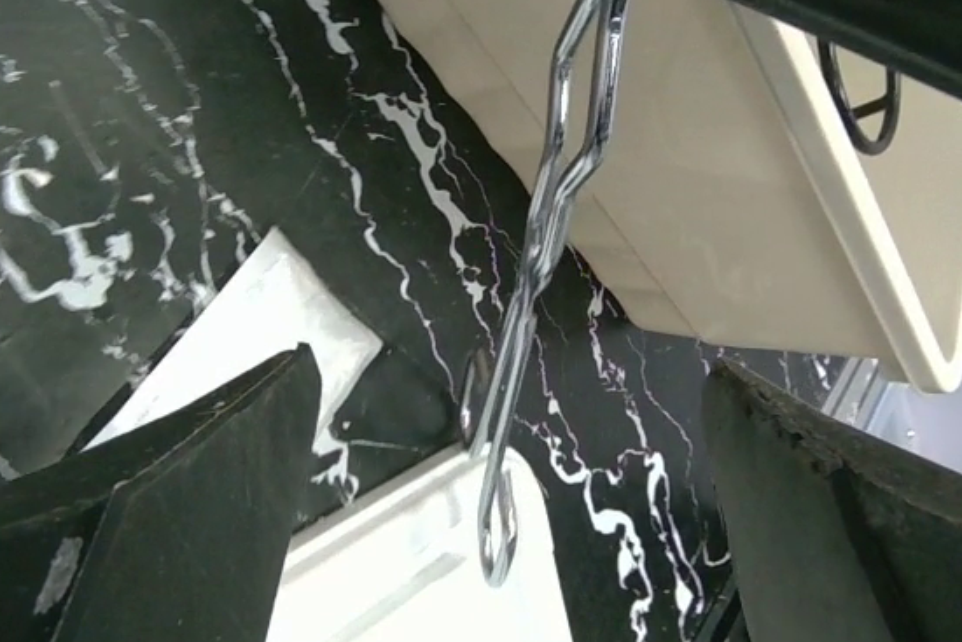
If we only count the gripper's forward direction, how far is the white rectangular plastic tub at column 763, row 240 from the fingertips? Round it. 10 cm
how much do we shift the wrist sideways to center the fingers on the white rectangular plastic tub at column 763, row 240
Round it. 9 cm to the right
